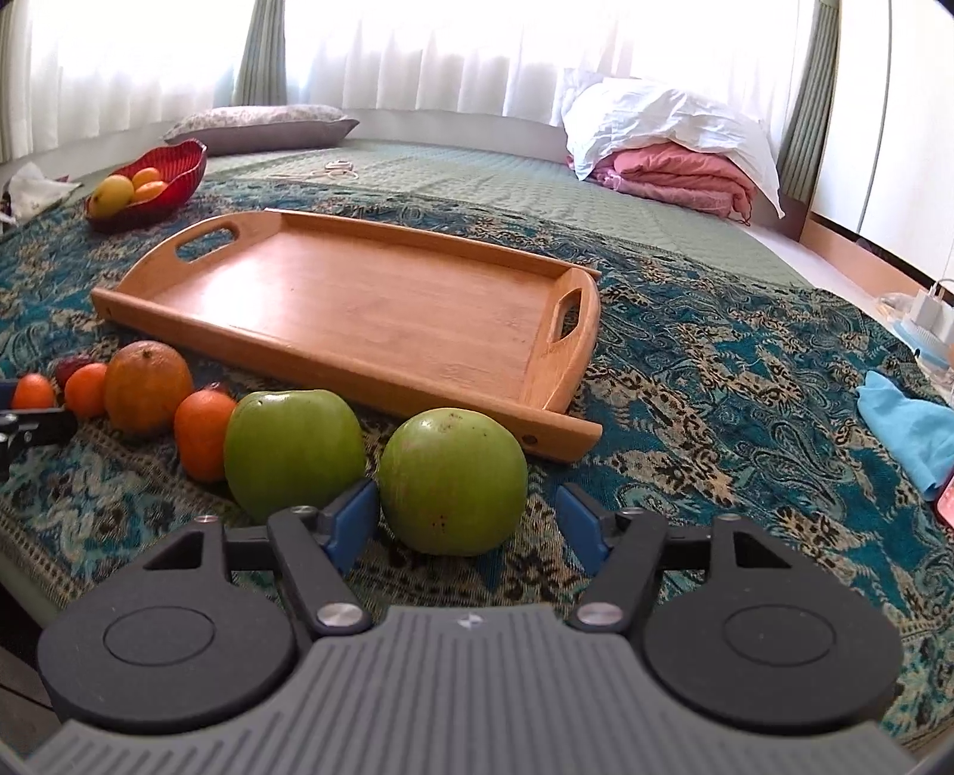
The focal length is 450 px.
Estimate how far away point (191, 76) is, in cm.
112.8
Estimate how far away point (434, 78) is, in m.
1.45
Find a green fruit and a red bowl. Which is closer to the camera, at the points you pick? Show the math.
Green fruit: pixel (452, 474), depth ~ 12.6 cm
Red bowl: pixel (180, 165), depth ~ 55.6 cm
Compare the depths: 12.6 < 55.6
Answer: green fruit
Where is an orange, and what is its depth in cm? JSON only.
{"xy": [200, 426], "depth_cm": 16.2}
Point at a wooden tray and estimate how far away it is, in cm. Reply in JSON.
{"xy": [395, 318], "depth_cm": 30.5}
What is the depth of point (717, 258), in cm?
69.5
